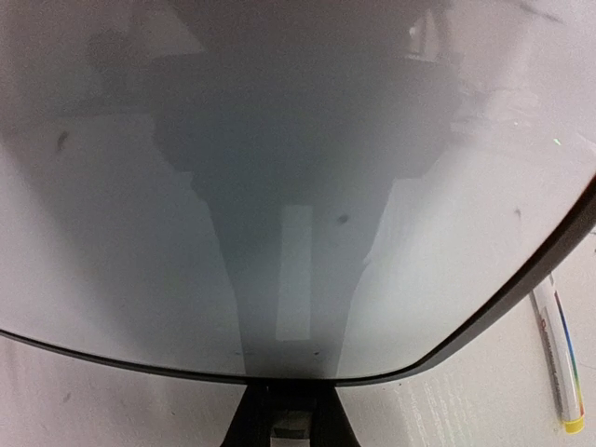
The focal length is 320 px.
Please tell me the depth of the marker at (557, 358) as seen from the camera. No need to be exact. roughly 10 cm
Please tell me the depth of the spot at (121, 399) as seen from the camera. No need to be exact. roughly 9 cm
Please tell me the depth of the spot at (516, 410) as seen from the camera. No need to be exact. roughly 9 cm
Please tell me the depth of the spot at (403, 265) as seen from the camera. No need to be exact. roughly 6 cm
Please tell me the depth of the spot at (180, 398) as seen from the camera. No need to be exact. roughly 10 cm
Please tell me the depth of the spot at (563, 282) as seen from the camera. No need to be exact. roughly 11 cm
